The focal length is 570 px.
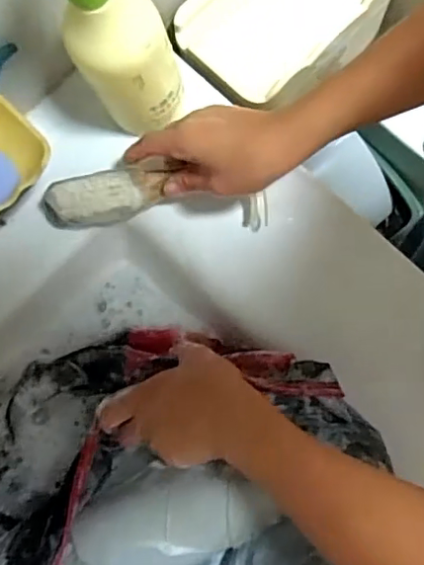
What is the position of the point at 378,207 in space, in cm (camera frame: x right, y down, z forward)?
(30.6, -13.7, 101.1)

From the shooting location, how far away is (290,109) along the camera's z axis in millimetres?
417

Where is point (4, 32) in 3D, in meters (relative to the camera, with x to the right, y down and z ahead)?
(-0.151, -0.186, 0.431)

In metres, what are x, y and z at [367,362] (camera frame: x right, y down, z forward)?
(0.134, 0.067, 0.478)

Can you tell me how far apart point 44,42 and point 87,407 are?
32.4cm

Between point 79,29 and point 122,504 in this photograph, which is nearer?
point 79,29

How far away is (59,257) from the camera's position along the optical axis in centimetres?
52.4

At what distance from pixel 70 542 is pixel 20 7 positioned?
0.400 metres

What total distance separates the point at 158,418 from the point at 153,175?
7.82 inches

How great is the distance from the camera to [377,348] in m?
0.478

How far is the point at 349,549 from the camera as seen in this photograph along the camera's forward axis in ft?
1.022

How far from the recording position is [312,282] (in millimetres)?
492

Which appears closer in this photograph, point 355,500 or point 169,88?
point 355,500

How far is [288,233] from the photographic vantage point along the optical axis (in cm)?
48.9

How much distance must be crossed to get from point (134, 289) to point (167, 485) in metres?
0.189

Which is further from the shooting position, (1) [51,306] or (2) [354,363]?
(1) [51,306]

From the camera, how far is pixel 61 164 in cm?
51.4

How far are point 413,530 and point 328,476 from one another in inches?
2.37

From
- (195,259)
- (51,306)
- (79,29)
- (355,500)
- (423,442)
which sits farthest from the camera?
(51,306)

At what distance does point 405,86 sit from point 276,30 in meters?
0.299

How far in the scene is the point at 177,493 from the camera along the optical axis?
0.465 m

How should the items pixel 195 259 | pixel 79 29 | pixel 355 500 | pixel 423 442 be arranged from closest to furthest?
pixel 355 500 < pixel 79 29 < pixel 423 442 < pixel 195 259

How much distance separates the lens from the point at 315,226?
486 mm
